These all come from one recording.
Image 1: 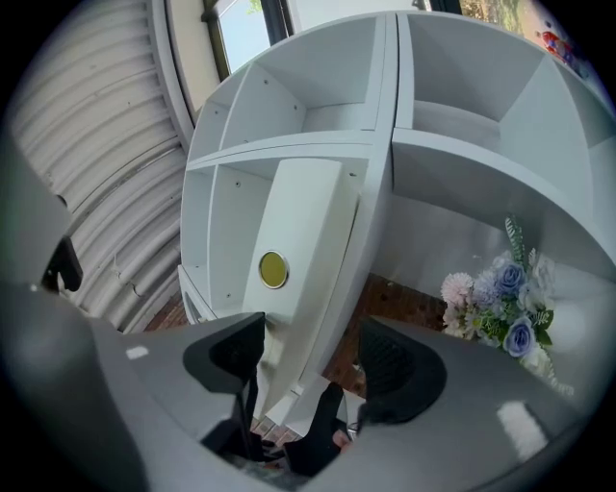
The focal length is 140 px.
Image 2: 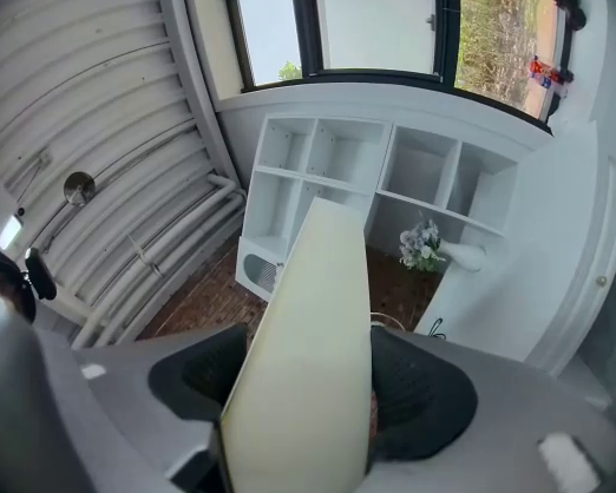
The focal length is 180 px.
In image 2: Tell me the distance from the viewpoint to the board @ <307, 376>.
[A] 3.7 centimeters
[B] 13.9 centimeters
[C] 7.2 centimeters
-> C
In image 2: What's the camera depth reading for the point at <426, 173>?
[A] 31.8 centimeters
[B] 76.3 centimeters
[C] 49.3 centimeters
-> B
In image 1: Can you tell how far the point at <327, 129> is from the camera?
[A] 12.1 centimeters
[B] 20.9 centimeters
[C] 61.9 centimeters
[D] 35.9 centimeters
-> D
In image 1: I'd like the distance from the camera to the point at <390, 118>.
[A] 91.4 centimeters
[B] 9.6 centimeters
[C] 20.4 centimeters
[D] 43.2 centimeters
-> B
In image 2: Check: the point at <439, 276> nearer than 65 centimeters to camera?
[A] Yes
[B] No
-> B
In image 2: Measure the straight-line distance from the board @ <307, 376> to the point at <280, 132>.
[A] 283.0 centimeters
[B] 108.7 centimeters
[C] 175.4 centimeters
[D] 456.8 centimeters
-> B
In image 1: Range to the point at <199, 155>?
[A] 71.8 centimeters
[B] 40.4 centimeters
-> B
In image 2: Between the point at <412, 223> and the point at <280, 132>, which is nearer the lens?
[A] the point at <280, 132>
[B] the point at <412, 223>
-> A
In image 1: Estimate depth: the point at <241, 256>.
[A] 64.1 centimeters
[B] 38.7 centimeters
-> B
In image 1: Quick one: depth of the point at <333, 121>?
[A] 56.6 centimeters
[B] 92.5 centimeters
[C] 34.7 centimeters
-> C
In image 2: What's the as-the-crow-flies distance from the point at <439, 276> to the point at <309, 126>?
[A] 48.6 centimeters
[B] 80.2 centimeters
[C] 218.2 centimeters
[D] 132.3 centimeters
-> D
